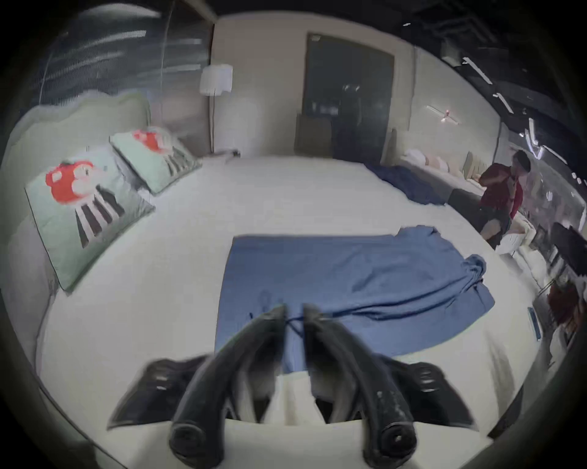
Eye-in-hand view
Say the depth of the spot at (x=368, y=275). 30.8 cm
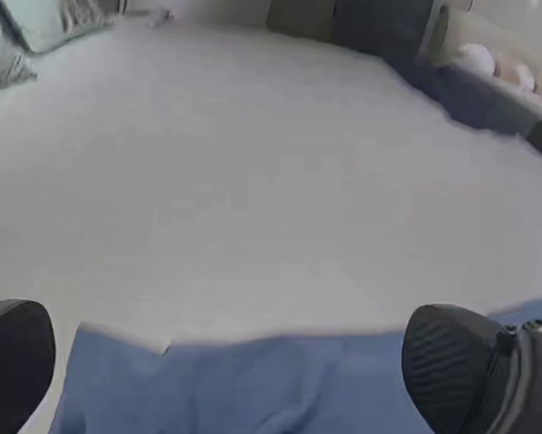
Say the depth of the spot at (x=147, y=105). 48.8 cm
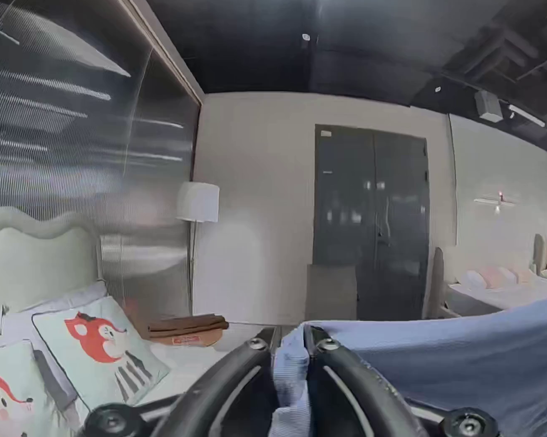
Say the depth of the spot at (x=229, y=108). 266.3 cm
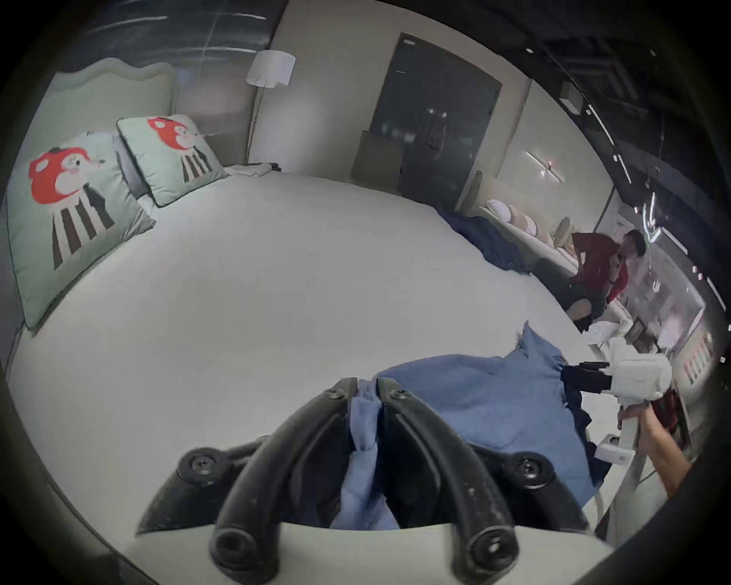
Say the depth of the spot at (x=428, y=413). 7.7 cm
